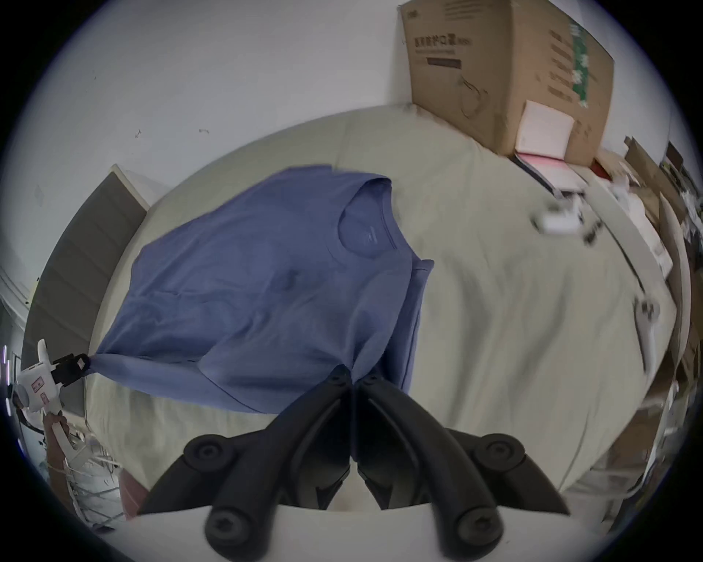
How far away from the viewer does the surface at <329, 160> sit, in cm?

It's roughly 41 cm from the lens.

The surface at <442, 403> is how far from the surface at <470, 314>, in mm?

approx 93 mm

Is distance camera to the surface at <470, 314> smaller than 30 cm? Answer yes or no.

Yes

